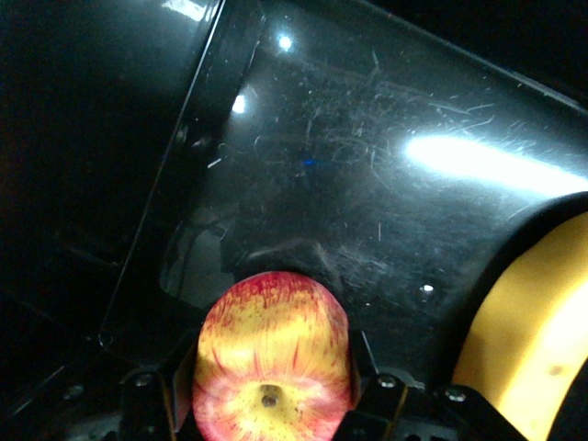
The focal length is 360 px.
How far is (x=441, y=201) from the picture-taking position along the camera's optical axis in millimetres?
173

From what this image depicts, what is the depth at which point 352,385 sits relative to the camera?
0.451 feet

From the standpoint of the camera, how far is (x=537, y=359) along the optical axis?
0.471ft

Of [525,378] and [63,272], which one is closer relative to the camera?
[525,378]

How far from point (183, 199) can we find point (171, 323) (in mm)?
70

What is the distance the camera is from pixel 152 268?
18.9 cm

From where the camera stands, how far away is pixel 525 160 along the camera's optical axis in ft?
0.547

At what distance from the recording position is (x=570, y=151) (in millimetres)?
165

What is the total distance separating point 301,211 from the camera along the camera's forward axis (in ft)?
0.584

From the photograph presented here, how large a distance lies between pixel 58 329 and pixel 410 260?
0.196 metres

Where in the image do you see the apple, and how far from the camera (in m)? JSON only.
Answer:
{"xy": [271, 322], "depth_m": 0.135}

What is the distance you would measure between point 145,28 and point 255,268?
125 mm

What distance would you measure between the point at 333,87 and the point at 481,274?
11.8 centimetres

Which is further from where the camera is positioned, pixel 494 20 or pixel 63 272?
pixel 63 272

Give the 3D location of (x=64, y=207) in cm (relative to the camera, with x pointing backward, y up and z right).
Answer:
(-18.3, 0.9, -12.1)

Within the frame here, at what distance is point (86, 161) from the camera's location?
178 mm

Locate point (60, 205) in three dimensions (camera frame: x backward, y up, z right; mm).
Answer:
(-183, 10, -123)

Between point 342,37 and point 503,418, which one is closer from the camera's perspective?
point 503,418
